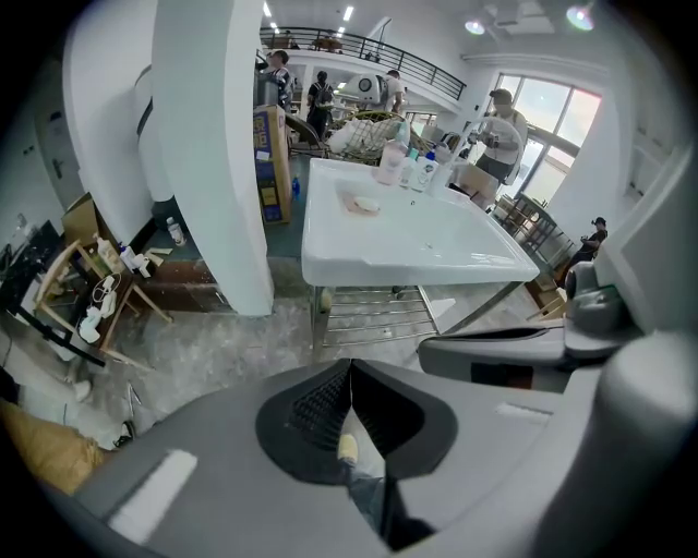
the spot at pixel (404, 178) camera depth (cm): 51
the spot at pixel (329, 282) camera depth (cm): 22
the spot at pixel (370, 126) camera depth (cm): 70
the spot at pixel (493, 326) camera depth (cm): 129
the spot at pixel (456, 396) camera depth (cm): 5
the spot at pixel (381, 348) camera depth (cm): 98
